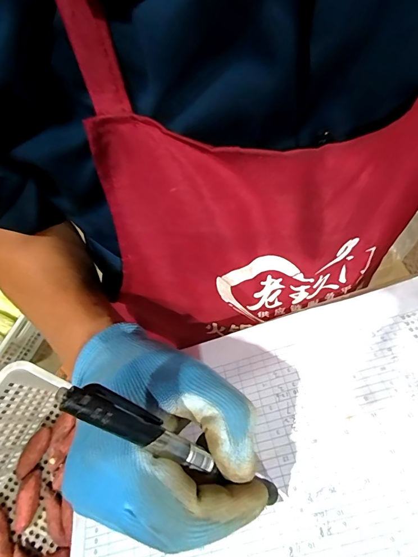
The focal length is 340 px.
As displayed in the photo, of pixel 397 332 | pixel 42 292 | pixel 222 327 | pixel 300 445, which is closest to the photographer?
pixel 300 445

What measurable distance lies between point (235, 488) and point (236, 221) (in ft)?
0.483

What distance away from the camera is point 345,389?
0.235 metres

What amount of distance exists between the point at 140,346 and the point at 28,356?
1.361 m

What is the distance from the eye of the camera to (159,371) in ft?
0.643

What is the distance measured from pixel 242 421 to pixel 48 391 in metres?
0.996

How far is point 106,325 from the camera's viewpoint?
0.799ft

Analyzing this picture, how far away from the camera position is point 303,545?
0.190 metres

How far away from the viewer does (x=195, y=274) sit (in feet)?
0.888

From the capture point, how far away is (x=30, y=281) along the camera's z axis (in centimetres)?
29.5

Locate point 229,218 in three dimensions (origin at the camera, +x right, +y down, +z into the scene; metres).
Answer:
(0.013, -0.038, 0.218)

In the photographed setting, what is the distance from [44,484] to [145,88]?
3.806 ft

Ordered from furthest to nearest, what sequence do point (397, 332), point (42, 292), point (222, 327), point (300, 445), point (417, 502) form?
point (222, 327) → point (42, 292) → point (397, 332) → point (300, 445) → point (417, 502)

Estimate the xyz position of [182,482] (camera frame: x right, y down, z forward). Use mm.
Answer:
(-12, 91, 153)

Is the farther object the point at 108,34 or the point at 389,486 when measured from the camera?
the point at 389,486

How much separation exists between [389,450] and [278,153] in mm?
184

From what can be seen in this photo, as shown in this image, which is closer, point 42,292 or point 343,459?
point 343,459

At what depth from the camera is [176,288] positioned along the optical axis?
289 millimetres

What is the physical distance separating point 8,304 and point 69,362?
131.5 centimetres

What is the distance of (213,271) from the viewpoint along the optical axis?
10.26 inches

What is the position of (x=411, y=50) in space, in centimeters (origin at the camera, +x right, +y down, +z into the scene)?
(9.0, -10.1, 15.2)

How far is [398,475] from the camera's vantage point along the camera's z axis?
19.7 centimetres

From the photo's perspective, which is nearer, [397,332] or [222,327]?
[397,332]
